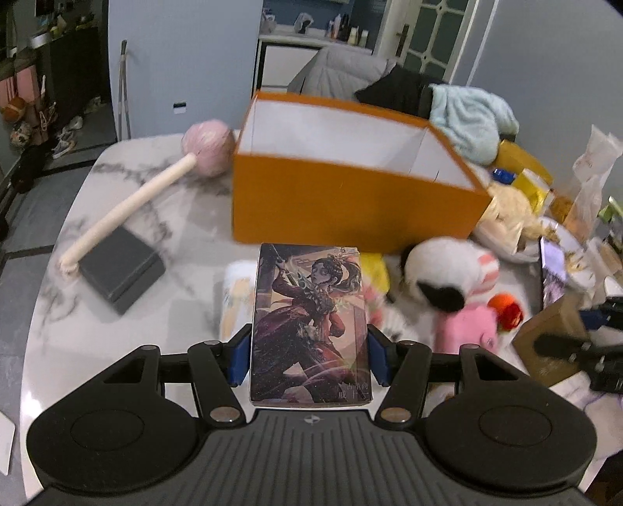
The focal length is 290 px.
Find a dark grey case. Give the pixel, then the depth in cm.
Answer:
[121, 269], 23.7 cm

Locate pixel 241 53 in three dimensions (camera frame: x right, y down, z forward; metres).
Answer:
(-0.421, -1.239, 1.378)

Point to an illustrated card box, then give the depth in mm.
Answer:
(309,323), 130 mm

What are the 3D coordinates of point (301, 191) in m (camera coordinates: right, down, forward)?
(-0.010, -0.067, 0.276)

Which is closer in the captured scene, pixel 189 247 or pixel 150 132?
pixel 189 247

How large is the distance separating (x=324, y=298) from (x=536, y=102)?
1.153 m

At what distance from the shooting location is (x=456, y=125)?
2.143ft

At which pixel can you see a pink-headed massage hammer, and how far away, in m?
[156, 186], 0.323 m

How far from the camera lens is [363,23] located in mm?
1579

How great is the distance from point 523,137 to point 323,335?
1154mm

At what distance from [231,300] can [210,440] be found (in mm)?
206

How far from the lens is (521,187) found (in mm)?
496

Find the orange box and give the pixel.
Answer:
(351, 198)

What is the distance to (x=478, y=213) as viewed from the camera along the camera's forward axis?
31.0 centimetres

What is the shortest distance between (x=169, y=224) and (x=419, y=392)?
0.342 m

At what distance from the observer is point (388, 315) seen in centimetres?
23.5

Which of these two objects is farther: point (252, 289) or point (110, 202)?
point (110, 202)

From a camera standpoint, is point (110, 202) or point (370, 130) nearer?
point (110, 202)

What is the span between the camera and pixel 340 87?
0.839 m

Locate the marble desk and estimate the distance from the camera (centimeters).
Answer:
(187,311), 26.0 centimeters

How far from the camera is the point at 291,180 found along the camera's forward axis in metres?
0.267

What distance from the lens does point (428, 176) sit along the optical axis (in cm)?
41.7
